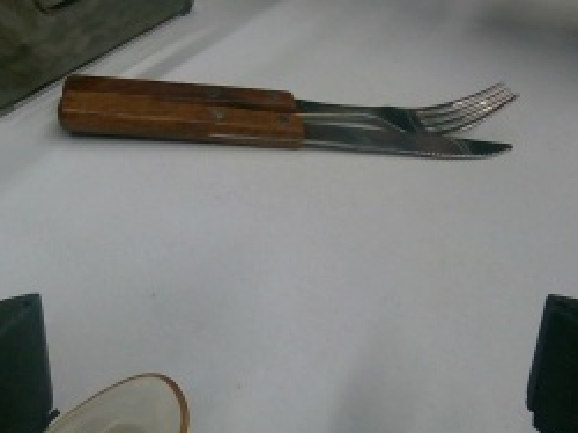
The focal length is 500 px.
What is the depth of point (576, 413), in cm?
7.6
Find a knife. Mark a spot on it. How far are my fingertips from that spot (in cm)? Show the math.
Where the fingertips would meet: pixel (285, 311), depth ≈ 11.4 cm
Knife: pixel (119, 114), depth ≈ 19.5 cm
Forward = object depth − fingertip depth = 19.5 − 11.4 = 8.1 cm
Right of the fingertips ≈ -5.8 cm
Down from the fingertips ≈ -7.1 cm
Straight-line distance = √(forward² + right² + down²) = √(8.1² + (-5.8)² + (-7.1)²) = 12.2 cm
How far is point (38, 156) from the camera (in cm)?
19.2
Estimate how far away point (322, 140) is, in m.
0.216
